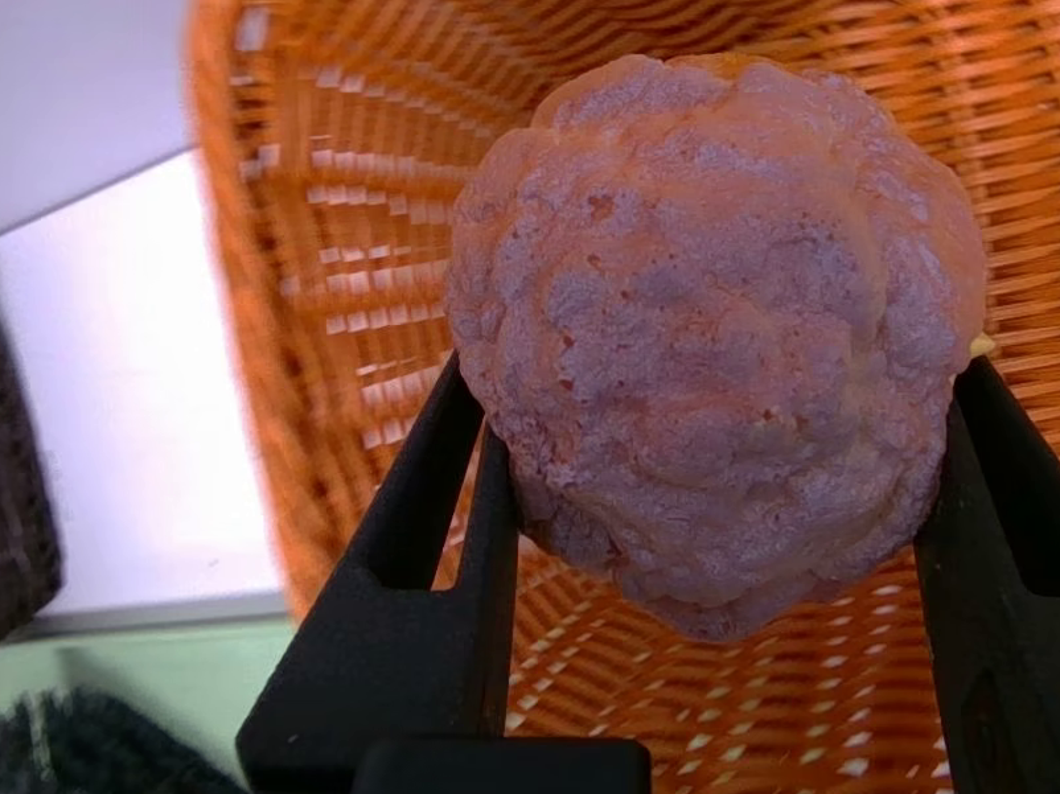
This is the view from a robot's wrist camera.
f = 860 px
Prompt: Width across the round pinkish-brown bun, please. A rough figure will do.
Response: Just about 0.06 meters.

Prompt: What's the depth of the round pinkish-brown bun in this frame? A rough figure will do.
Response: Somewhere near 0.09 meters.

